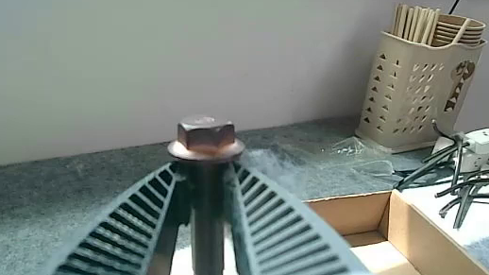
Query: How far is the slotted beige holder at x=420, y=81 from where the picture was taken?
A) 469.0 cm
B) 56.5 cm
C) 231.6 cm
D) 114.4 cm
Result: B) 56.5 cm
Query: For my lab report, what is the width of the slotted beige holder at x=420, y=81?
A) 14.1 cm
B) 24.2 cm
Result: A) 14.1 cm
